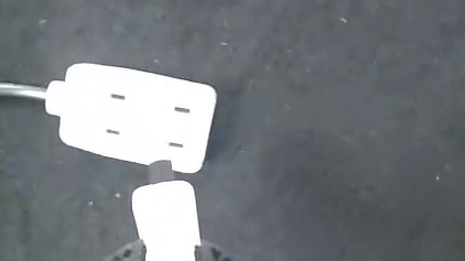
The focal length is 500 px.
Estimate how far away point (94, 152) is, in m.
0.187
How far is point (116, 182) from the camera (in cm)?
19.1
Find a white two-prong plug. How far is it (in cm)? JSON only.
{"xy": [169, 224], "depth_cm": 12.8}
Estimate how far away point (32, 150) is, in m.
0.187
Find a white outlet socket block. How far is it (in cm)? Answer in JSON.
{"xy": [137, 116], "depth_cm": 16.9}
